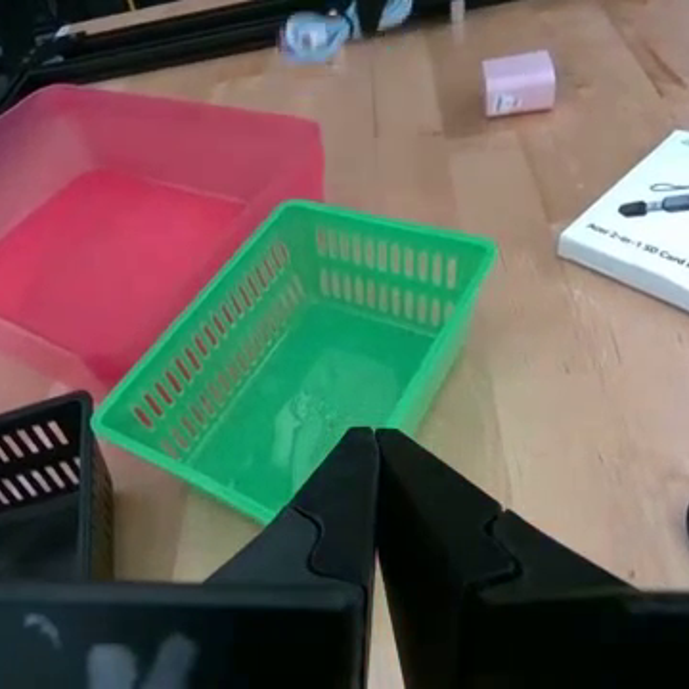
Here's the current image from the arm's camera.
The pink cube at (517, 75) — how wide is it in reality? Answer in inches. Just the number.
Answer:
1.7
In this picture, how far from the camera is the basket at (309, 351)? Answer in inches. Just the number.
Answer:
12.6
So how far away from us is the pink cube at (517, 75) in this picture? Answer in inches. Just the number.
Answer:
16.1
